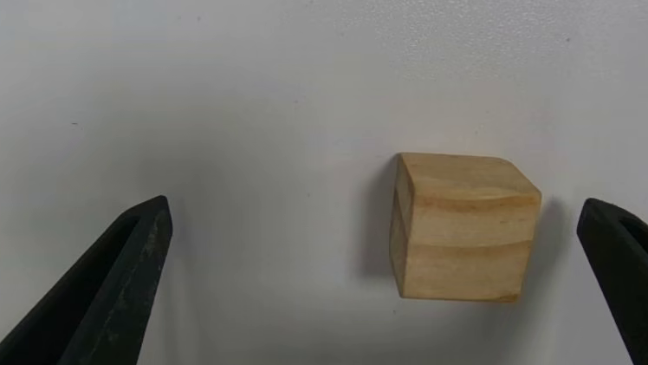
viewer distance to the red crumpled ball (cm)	No red crumpled ball visible
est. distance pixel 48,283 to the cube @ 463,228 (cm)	10.2
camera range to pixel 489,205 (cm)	10.7
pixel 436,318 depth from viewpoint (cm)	14.4
